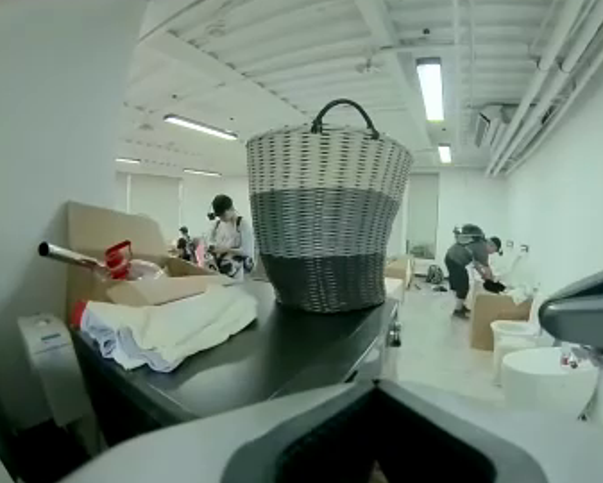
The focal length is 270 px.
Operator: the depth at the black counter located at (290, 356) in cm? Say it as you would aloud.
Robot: forty-two centimetres
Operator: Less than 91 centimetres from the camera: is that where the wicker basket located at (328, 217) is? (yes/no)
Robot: yes
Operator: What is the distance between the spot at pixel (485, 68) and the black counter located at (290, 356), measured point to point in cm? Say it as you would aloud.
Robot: two hundred ninety-nine centimetres
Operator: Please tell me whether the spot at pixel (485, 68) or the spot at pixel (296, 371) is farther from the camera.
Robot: the spot at pixel (485, 68)
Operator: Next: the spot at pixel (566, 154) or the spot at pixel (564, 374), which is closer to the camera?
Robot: the spot at pixel (564, 374)
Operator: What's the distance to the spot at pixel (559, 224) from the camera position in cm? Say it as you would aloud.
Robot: one hundred ninety-one centimetres
